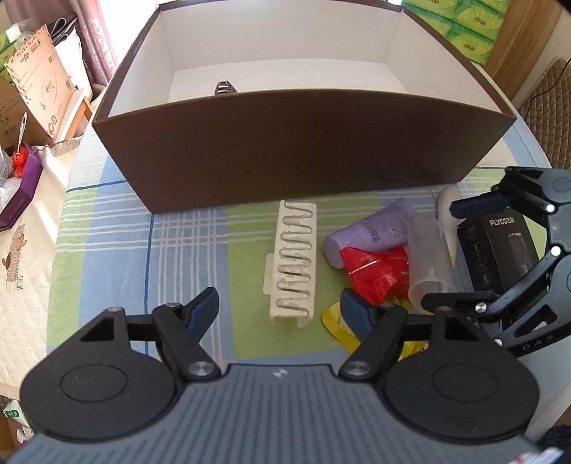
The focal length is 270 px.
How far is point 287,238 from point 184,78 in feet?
0.95

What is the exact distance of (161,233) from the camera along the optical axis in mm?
223

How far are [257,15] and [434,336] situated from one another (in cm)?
37.9

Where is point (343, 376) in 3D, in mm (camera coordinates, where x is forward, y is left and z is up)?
(58, -16, -37)

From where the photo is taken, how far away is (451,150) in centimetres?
20.0

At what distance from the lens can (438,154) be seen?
0.20 m

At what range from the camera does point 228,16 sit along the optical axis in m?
0.26

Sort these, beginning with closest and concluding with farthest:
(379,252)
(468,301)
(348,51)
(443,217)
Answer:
(468,301) → (379,252) → (443,217) → (348,51)

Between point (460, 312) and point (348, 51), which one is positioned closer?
point (460, 312)

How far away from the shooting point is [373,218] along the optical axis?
0.22 meters

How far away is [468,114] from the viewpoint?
0.16 metres

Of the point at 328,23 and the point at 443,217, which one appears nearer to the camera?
the point at 443,217

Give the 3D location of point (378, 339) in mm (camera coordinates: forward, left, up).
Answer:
(73, -30, -34)

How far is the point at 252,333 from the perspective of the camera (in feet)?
0.63

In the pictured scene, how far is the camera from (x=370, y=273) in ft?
0.59

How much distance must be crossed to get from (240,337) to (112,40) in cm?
155.9

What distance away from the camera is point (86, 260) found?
20.5 centimetres

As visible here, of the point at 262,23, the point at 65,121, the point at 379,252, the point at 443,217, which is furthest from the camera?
the point at 65,121

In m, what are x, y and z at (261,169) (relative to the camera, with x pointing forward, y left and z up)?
(0.196, 0.015, 0.043)

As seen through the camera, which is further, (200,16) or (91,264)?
(200,16)

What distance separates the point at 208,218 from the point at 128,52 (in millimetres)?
170

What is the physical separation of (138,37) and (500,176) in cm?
47.6

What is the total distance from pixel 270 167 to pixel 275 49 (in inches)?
9.76
